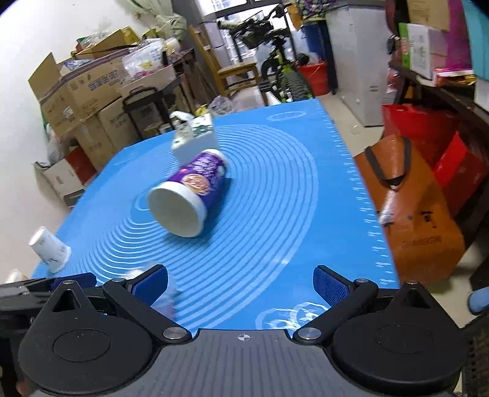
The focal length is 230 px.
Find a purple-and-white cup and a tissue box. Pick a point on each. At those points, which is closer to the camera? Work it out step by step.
Purple-and-white cup: at (179, 203), depth: about 25.8 cm
Tissue box: at (185, 149), depth: about 43.1 cm
Depths: 25.8 < 43.1
Closer: purple-and-white cup
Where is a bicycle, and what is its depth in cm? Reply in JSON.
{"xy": [287, 84], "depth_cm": 67.0}
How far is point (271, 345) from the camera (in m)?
0.053
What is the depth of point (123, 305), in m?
0.067
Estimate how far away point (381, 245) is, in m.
0.210
